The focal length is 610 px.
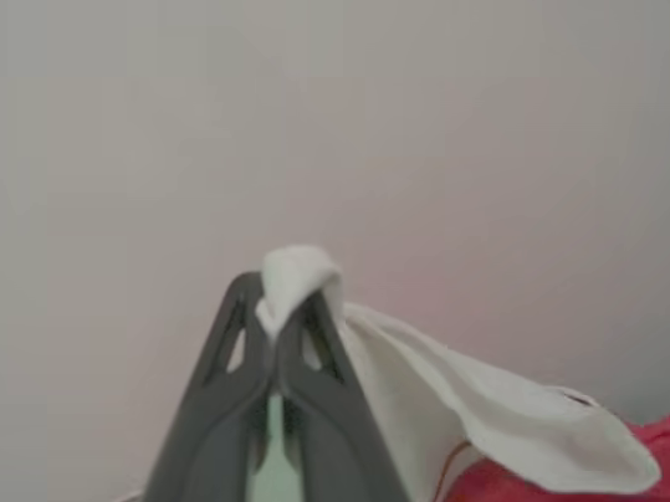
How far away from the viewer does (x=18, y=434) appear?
1.154ft

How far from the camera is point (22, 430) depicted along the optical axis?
351mm

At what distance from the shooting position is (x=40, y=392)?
0.350 metres

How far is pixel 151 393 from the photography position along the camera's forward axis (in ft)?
1.193
